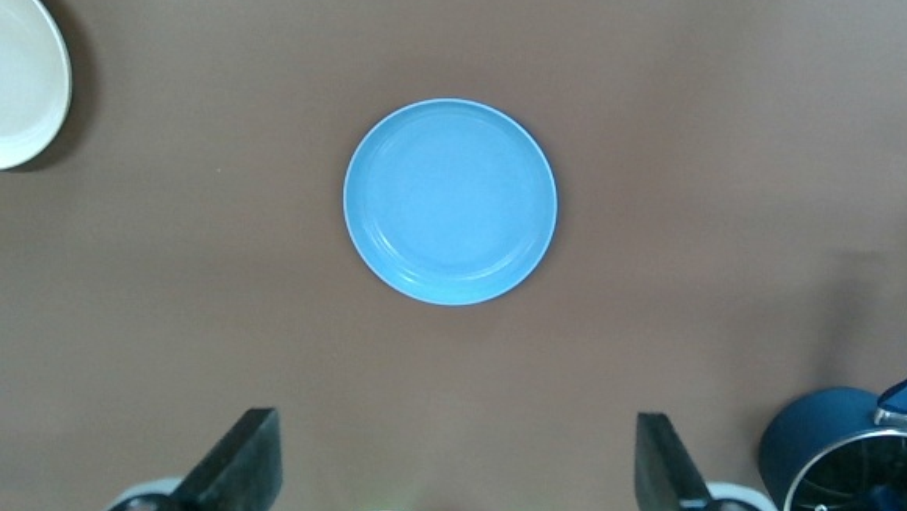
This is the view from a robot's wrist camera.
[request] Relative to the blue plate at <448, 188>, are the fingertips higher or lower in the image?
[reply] lower
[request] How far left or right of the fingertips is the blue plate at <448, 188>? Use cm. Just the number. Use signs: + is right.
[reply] -3.7
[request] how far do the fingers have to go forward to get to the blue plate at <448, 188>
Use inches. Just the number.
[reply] 16.5
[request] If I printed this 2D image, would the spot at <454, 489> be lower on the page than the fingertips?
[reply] yes
